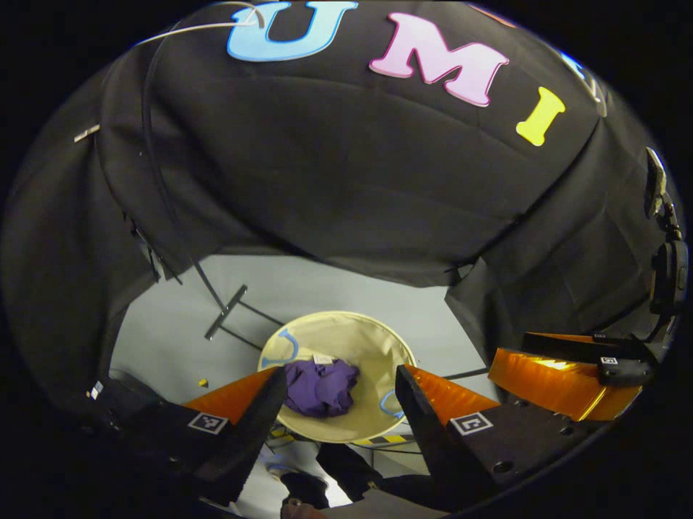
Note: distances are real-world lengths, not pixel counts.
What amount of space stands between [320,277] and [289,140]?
2.212ft

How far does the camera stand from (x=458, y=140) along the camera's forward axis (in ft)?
1.789

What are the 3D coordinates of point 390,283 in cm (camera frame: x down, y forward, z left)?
(12.7, 105.1, -20.3)

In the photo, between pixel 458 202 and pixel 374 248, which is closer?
pixel 458 202

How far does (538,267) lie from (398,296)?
649 mm

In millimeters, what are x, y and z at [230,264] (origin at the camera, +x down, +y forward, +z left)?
(28, 1023, 563)

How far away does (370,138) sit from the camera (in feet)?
1.817

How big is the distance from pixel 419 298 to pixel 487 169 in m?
0.691

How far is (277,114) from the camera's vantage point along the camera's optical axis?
1.559 feet

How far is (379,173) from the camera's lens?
658mm

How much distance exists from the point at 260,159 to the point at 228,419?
705 millimetres

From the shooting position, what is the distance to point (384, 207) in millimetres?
771

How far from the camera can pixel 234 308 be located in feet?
2.932

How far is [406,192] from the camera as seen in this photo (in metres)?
0.720

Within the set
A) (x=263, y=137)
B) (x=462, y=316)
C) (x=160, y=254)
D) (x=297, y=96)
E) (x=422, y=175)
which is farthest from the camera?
(x=462, y=316)

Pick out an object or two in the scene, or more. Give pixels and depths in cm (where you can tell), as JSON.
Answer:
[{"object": "grey floor", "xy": [328, 289], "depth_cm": 99.7}, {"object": "crumpled purple garment", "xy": [322, 387]}, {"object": "round cream laundry hamper", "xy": [379, 348]}]

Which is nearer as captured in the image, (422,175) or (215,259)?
(422,175)

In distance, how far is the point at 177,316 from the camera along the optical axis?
81.7 cm
